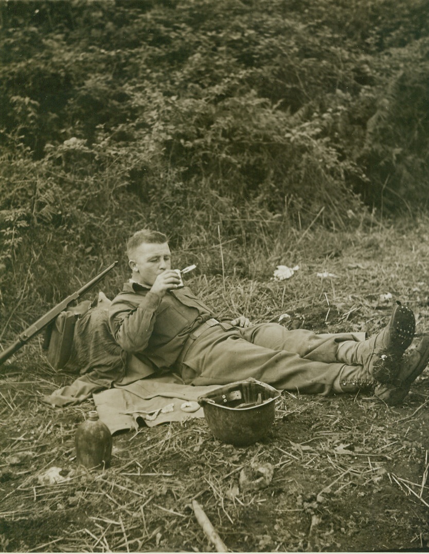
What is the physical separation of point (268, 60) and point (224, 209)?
1.52 meters

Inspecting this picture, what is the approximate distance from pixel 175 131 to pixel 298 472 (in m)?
2.87

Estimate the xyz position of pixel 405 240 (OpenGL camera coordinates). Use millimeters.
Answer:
(1913, 368, -5141)

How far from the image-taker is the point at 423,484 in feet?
7.75

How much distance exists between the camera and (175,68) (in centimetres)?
435

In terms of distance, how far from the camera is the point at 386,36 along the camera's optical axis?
531 cm

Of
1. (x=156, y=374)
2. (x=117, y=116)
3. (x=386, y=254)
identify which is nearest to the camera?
(x=156, y=374)

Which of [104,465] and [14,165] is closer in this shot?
[104,465]

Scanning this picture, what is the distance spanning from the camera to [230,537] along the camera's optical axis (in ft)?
6.93

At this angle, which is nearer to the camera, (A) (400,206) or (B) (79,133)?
(B) (79,133)

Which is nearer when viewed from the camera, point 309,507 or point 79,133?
point 309,507

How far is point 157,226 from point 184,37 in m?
1.65

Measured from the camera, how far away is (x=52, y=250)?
144 inches

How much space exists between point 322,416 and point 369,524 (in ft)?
2.58

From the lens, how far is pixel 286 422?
9.34ft

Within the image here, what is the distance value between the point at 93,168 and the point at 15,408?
1827 millimetres

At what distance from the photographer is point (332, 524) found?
2.15 metres

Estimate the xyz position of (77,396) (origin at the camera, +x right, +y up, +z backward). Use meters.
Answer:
(-0.84, -0.73, -3.15)

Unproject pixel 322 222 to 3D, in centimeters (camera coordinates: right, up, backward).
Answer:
(102, 52, -485)

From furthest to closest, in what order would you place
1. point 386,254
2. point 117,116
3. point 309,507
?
point 386,254 → point 117,116 → point 309,507

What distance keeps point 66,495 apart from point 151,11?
3490 mm

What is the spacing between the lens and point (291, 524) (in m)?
2.16

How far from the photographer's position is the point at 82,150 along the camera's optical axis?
383cm
